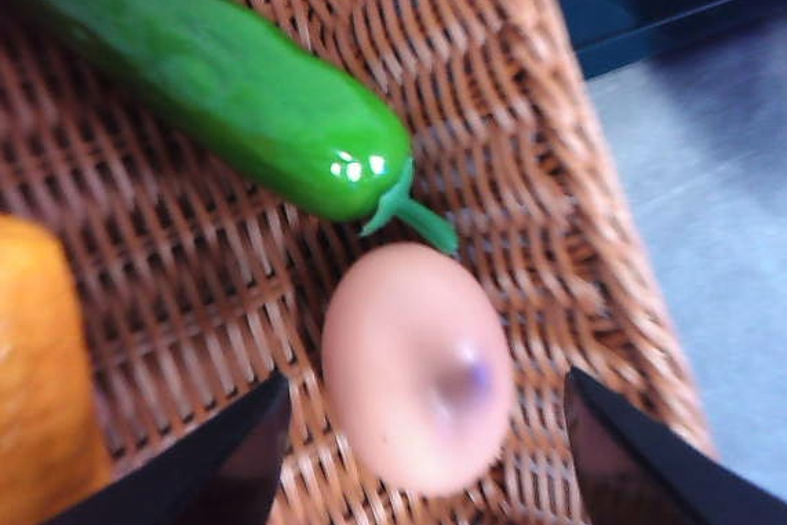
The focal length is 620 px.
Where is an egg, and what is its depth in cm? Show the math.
Location: (416, 368)
Edge pixels: (395, 245), (441, 497)
Size in the image = sqrt((441 - 395)**2 + (497 - 245)**2) = 256 px
True size ~ 5.8 cm
Distance from the camera = focal length * true size / size in the image = 620 * 5.8 / 256 = 14.0 cm
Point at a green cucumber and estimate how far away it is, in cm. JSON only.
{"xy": [206, 59], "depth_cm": 12.9}
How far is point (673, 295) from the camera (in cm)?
23.1
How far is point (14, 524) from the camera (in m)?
0.098
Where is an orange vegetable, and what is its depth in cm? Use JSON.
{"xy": [26, 376], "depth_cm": 10.1}
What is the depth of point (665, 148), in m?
0.233
